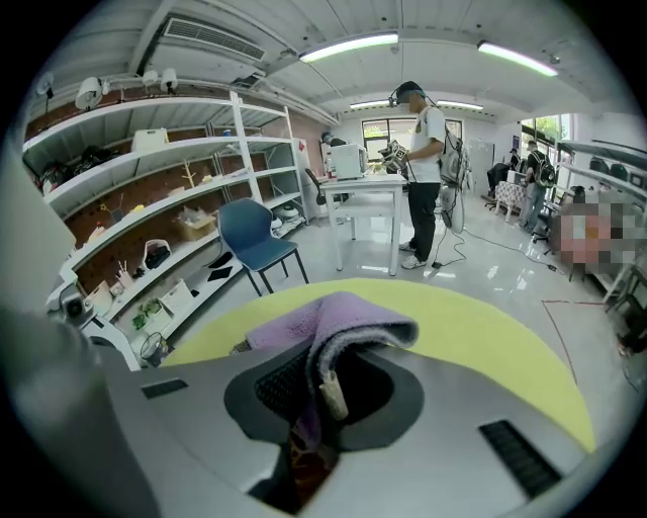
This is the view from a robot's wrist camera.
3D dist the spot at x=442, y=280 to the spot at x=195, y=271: 2.7 meters.
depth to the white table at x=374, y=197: 1.5 meters.
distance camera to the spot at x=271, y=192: 2.6 meters.
